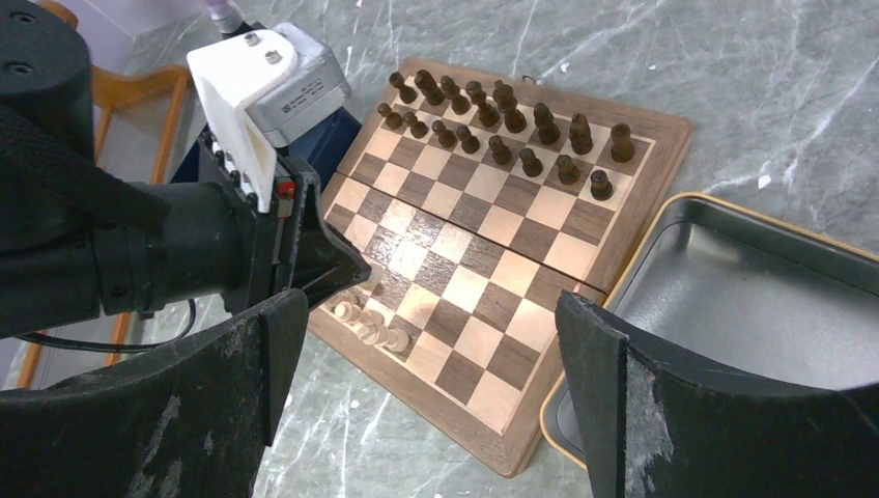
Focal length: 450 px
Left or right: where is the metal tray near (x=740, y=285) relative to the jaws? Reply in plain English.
The side of the gripper that the metal tray near (x=740, y=285) is on is the right.

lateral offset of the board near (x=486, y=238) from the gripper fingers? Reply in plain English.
I need to move sideways to line up with the board near (x=486, y=238), and the move is 37 millimetres to the right.

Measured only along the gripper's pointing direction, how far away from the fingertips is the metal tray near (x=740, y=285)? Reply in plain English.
Along the gripper's pointing direction, the metal tray near (x=740, y=285) lies ahead of the fingertips by 92 millimetres.

